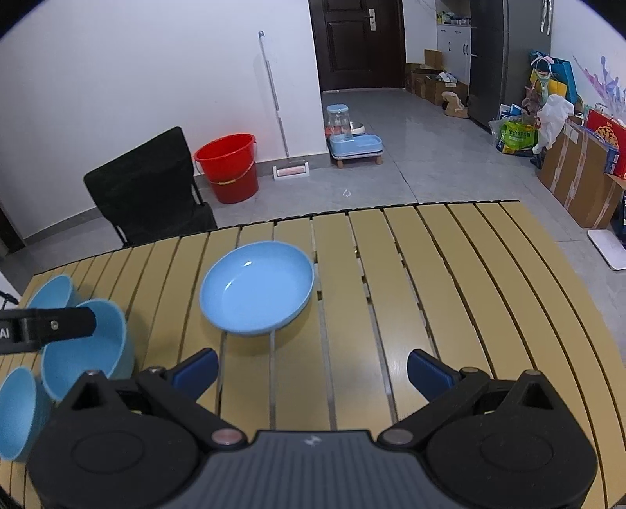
Depth to the point at (520, 249), please. I need it in inches. Roughly is fine. Digits only.
=> 14
How far is the point at (256, 228) from me, looking through this camera, in inches? Roughly is fine. Digits only.
=> 18
I want the one farther from the camera, the point at (156, 190) or the point at (188, 80).
=> point at (188, 80)
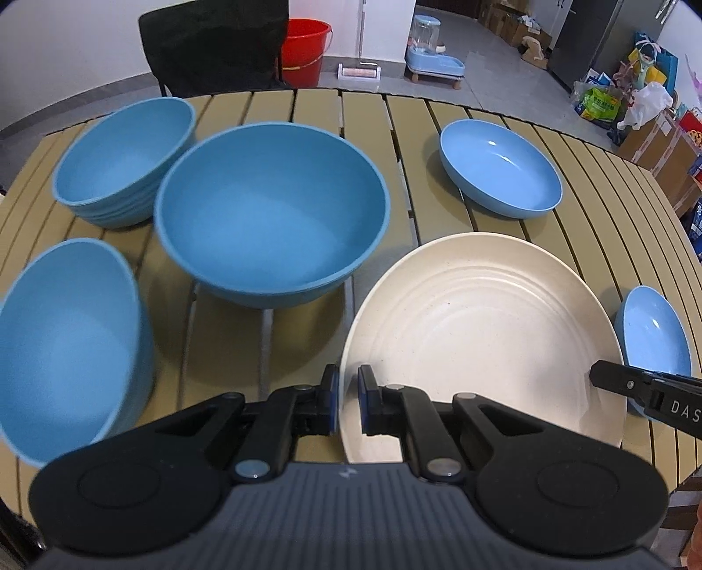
Depth to the point at (88, 297), please. I need it in inches. Roughly is fine. Digits only.
=> 7
How far is the point at (427, 373) from me, looking through this camera, in inches? Roughly is fine. Digits only.
=> 7
I want the one farther from the camera, the point at (372, 361) or the point at (356, 62).
=> point at (356, 62)
